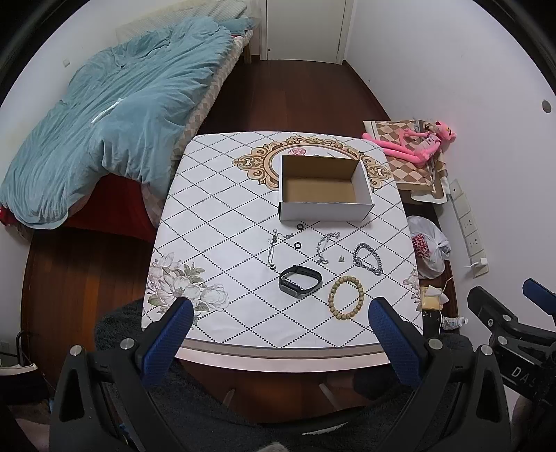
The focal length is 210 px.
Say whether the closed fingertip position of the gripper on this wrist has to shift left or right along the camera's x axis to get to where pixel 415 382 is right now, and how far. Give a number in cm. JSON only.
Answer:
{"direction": "right", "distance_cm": 5.4}

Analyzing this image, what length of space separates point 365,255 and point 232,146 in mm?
423

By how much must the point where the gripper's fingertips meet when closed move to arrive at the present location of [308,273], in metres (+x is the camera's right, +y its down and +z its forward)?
(0.052, 0.032, 0.250)

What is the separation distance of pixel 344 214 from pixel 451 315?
2.733 ft

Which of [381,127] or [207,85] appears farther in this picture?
[381,127]

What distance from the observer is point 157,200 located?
1.619 ft

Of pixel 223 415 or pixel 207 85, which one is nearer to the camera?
pixel 223 415

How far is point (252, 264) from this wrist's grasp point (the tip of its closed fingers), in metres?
0.269

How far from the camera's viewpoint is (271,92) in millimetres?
1422

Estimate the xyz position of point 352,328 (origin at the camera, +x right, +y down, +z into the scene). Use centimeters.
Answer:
(13.2, 16.6, 34.6)

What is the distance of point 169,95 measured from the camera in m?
0.446

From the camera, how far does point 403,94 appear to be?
0.968 meters

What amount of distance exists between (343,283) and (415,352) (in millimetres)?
328

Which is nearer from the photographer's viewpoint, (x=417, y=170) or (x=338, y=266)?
(x=338, y=266)

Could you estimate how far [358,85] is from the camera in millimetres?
1563

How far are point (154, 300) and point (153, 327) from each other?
1.130 feet

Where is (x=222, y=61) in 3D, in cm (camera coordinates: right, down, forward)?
(-27.9, -85.5, 75.7)

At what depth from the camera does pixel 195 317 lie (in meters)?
0.347

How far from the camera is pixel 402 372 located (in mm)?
67

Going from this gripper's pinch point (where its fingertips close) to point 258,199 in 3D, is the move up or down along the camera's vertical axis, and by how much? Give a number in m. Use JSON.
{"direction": "up", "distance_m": 0.113}

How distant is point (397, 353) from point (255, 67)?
2407 mm

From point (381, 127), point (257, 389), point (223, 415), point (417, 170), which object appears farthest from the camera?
point (381, 127)

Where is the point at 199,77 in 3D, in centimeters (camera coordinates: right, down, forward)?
(-28.8, -57.0, 56.8)

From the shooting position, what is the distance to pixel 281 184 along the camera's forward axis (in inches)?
15.07

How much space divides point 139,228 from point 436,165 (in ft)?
4.168

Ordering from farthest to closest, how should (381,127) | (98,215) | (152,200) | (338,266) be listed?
(381,127) → (98,215) → (152,200) → (338,266)

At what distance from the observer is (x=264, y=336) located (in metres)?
0.339
